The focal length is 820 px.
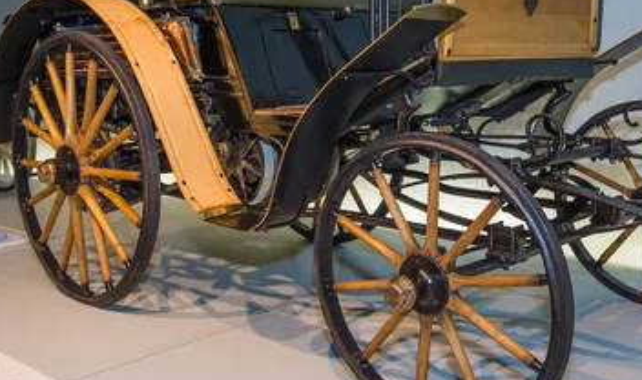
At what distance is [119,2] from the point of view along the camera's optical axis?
265 cm

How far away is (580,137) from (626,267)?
937 mm

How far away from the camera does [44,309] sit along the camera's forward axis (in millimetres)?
2747

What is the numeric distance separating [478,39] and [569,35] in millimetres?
468

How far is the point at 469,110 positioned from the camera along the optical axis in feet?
8.11

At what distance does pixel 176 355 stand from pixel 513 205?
112 centimetres

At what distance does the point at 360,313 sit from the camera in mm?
2648

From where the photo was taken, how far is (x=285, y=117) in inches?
94.5

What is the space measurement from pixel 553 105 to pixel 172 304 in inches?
55.4

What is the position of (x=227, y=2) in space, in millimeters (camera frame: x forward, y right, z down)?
(2489, -289, -575)

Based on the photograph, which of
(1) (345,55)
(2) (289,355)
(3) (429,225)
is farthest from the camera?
(1) (345,55)

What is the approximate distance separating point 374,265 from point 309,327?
28.5 inches

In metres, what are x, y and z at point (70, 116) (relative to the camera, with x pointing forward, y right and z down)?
(2.69, -0.83, -0.24)

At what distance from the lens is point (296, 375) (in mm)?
2208

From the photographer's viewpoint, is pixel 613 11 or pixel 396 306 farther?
pixel 613 11

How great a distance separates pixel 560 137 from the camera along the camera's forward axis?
7.21 feet

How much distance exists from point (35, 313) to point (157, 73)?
3.00 feet

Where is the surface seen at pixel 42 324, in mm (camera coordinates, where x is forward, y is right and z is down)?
(2603, -878, 422)

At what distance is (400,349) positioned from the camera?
7.67 feet

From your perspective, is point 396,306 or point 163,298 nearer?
point 396,306

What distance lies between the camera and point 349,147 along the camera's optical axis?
267 centimetres

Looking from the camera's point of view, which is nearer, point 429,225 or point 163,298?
point 429,225

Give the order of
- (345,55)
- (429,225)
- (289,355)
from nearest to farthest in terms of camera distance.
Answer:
(429,225)
(289,355)
(345,55)
